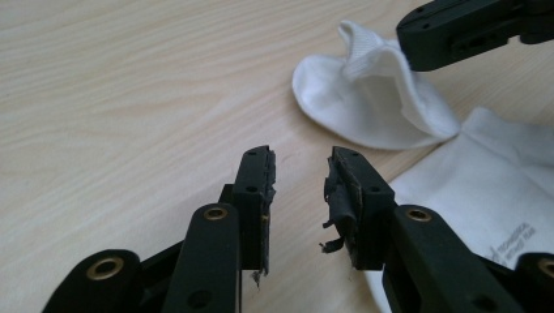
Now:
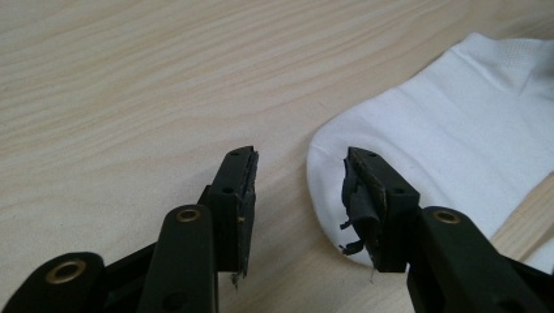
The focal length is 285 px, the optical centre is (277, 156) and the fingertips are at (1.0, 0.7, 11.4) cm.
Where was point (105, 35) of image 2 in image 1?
[102, 27]
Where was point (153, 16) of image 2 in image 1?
[140, 13]
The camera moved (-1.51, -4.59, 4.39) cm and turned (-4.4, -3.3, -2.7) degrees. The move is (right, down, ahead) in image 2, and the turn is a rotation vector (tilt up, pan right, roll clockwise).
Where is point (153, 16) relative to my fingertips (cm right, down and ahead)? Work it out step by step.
Same point in image 1: (140, 13)
Lens distortion: small
Corrected for the turn = (140, 13) rotated by (4.4, 3.3, 2.7) degrees = (162, -18)
Parallax in y = -18 − 16 = -34 px
Pixels from centre = -18 − 156 = -174 px
Depth = (focal length × move down − pixels from centre × move ahead) ÷ parallax = (285 × (-4.59) − (-174) × 4.39) ÷ (-34) = (-1308.15 − (-763.86)) ÷ (-34) = -544.29 ÷ (-34) = 16.0 cm
Right of the camera = (x − centre x) × depth ÷ focal length = (153 − 277) × 16.0 ÷ 285 = -7.0 cm
Down from the camera = (y − centre y) × depth ÷ focal length = (16 − 156) × 16.0 ÷ 285 = -7.9 cm
Offset = (right, down, depth) − fingertips = (-7.0, -7.9, 16.0) − (1.0, 0.7, 11.4) = (-8.0, -8.6, 4.6) cm
Between the fingers? no
